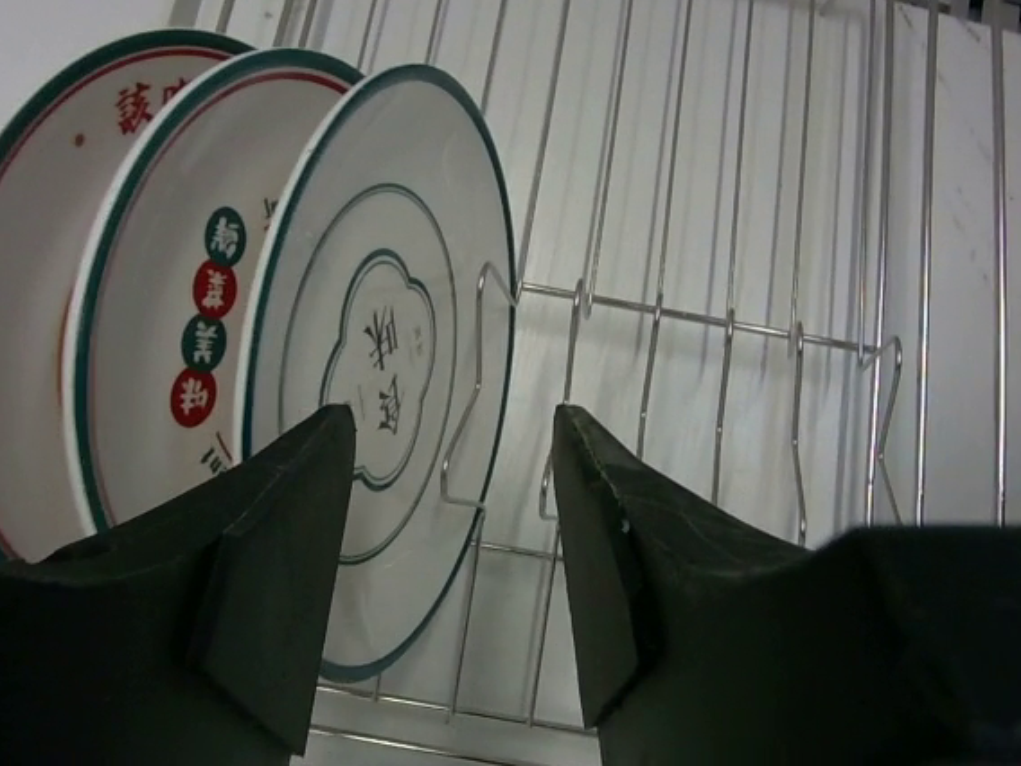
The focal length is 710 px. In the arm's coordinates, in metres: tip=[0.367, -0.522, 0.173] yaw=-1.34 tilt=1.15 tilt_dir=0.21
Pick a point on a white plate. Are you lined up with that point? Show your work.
White plate: pixel (360, 308)
Where the gripper would land if lowered vertically: (447, 470)
Error right in the image: about -0.025 m
Error up in the image: about 0.039 m
Image right, in the arm's axes = (cos(yaw), sin(yaw)) = (cos(-1.34), sin(-1.34)) = (0.229, -0.973)
Image up, in the arm's axes = (-sin(yaw), cos(yaw)) = (0.973, 0.229)
Move = error right * image right + error up * image up = -0.025 * (0.229, -0.973) + 0.039 * (0.973, 0.229) = (0.032, 0.033) m
New position = tip + move = (0.367, -0.522) + (0.032, 0.033) = (0.399, -0.489) m
Length of the move = sqrt(0.032^2 + 0.033^2) = 0.046 m
Lined up (within 0.02 m)? 0.046 >= 0.02, so no
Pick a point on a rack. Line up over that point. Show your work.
Rack: pixel (696, 78)
Where the gripper would land if lowered vertically: (447, 470)
Error right in the image: about 0.125 m
Error up in the image: about 0.198 m
Image right, in the arm's axes = (cos(yaw), sin(yaw)) = (cos(-1.34), sin(-1.34)) = (0.229, -0.973)
Image up, in the arm's axes = (-sin(yaw), cos(yaw)) = (0.973, 0.229)
Move = error right * image right + error up * image up = 0.125 * (0.229, -0.973) + 0.198 * (0.973, 0.229) = (0.221, -0.076) m
New position = tip + move = (0.367, -0.522) + (0.221, -0.076) = (0.588, -0.598) m
Length of the move = sqrt(0.221^2 + (-0.076)^2) = 0.234 m
Lined up already (within 0.02 m)? 0.234 >= 0.02, so no
